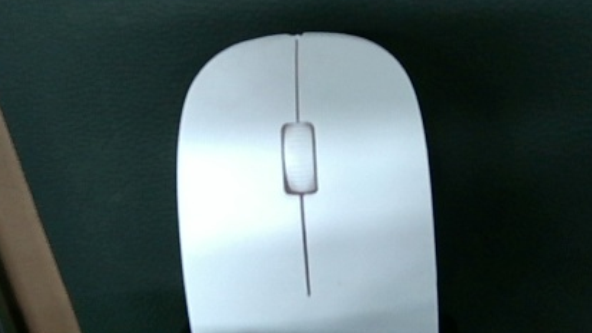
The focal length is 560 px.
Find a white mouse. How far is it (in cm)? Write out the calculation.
Pixel: (310, 253)
Edge pixels: (180, 258), (435, 240)
Span in pixels = sqrt((435 - 180)^2 + (258 - 240)^2) = 256 px
True span ≈ 5.7 cm
Distance from the camera = focal length * true span / span in pixels = 560 * 5.7 / 256 = 12.5 cm
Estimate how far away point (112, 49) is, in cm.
14.1
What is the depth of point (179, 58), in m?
0.141
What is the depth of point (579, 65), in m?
0.134
